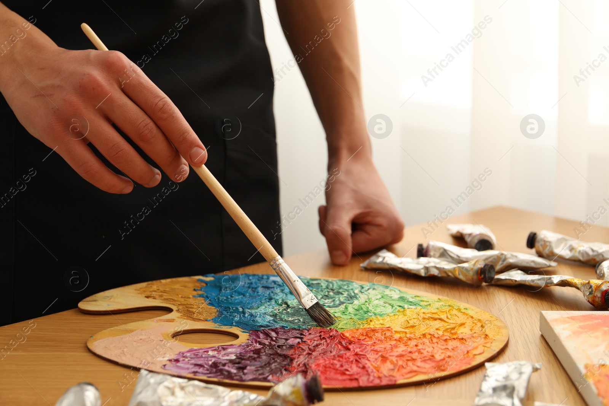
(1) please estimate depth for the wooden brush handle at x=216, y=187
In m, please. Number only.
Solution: 0.582
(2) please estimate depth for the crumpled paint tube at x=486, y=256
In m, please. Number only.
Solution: 0.672
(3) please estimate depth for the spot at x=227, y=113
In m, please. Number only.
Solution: 0.743
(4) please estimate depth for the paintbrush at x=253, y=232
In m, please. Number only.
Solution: 0.582
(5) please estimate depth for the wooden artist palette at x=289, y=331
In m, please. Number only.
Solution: 0.542
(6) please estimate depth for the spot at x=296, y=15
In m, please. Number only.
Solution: 0.839
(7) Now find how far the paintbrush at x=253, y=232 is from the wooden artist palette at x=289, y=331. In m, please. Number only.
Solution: 0.085
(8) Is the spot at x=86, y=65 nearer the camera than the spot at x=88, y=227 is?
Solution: Yes
